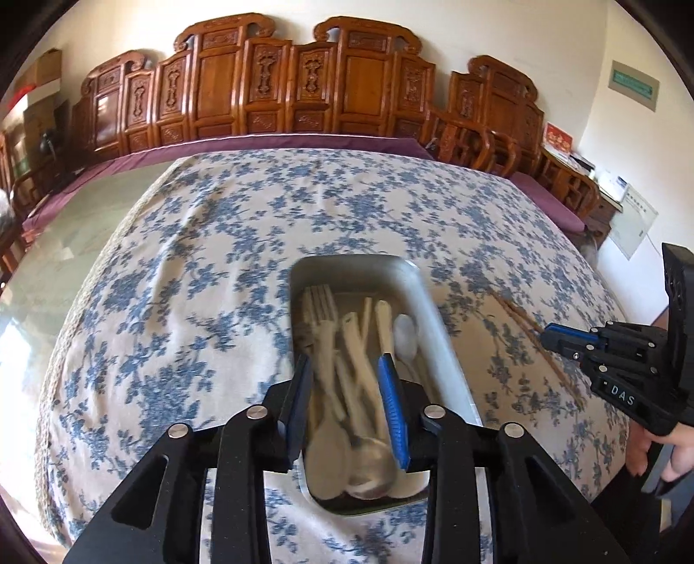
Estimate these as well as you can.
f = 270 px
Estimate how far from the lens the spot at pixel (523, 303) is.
about 12.6 inches
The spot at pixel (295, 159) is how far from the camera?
about 21.2 inches
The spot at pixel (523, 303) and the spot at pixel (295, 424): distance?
about 14.2 inches
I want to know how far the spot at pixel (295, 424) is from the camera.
about 3.2 inches
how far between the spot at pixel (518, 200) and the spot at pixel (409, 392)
about 29.1 inches
